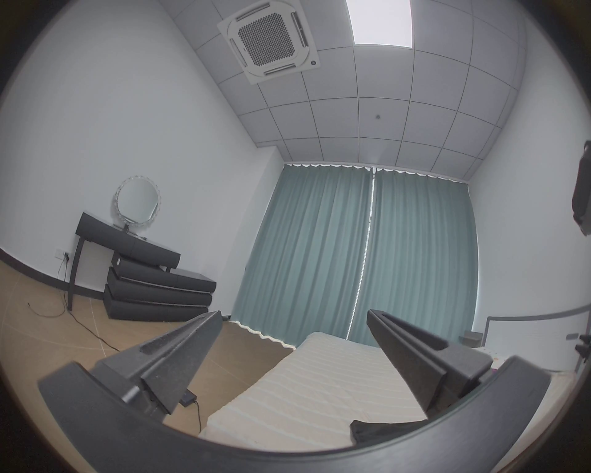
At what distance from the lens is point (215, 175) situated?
79.24 inches

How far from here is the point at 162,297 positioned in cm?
124.0

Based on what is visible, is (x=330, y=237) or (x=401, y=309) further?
(x=330, y=237)

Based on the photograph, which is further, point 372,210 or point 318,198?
point 318,198

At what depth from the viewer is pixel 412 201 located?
6.538 ft

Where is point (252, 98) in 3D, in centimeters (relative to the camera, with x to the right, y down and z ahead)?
(-59.5, -190.8, 173.2)

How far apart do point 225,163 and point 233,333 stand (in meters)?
2.354

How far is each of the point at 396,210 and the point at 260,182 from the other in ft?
6.818

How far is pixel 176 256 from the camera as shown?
1.400 meters

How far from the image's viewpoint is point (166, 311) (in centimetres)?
127.2

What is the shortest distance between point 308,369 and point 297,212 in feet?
6.962

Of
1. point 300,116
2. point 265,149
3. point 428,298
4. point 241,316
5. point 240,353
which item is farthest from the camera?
point 265,149

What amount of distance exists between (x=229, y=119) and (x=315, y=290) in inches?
108.21

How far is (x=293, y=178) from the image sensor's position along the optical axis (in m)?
2.785

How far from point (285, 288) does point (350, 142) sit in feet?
7.590

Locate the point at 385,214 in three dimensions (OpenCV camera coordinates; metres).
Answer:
(1.260, -0.313, 2.047)

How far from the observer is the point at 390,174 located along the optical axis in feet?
7.366

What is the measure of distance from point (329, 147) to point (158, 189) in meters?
2.402

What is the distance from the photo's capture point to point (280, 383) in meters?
0.511

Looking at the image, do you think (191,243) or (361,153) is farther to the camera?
(361,153)

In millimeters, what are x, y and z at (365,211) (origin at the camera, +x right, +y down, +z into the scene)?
(1002, -368, 2161)

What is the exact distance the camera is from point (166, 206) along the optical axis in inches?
58.29

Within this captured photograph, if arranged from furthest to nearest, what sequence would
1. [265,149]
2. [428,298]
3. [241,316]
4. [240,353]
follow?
[265,149] → [241,316] → [428,298] → [240,353]
